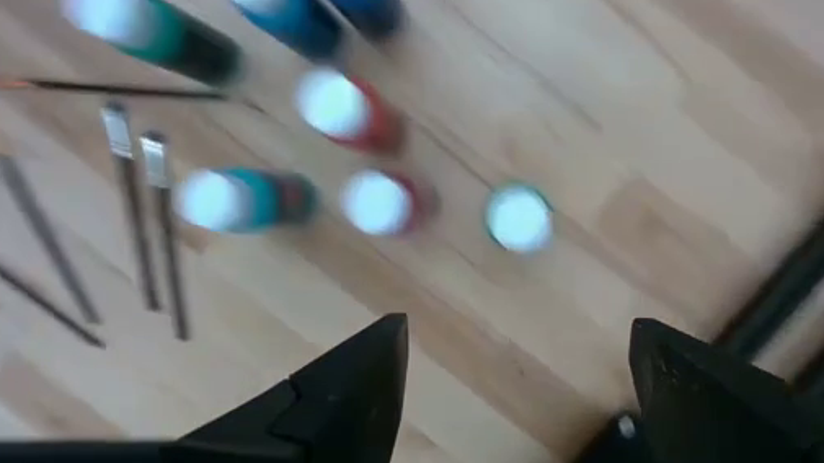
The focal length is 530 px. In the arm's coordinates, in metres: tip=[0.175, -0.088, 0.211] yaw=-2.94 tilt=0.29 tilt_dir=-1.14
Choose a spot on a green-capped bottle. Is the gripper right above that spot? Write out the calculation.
Green-capped bottle: at (519, 217)
Spot straight below the gripper: (514, 249)
Gap right in the picture ≈ 0.001 m
Gap up in the picture ≈ 0.022 m
Picture right, in the arm's axes = (cos(yaw), sin(yaw)) = (cos(-2.94), sin(-2.94)) = (-0.980, -0.200)
Picture up, in the arm's axes = (-sin(yaw), cos(yaw)) = (0.200, -0.980)
Move = gap right × picture right + gap up × picture up = 0.001 × (-0.980, -0.200) + 0.022 × (0.200, -0.980) = (0.003, -0.022) m
New position = tip + move = (0.175, -0.088) + (0.003, -0.022) = (0.178, -0.110) m
Length of the move = √(0.003² + (-0.022)²) = 0.022 m
Lined up (within 0.02 m)? 0.022 ≥ 0.02, so no
